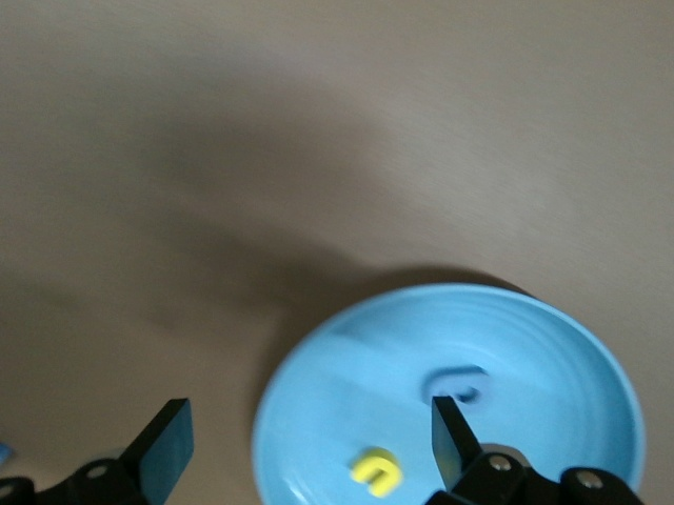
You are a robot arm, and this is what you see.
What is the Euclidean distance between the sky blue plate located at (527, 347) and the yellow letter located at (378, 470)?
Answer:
11 centimeters
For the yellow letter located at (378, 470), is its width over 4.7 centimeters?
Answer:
nope
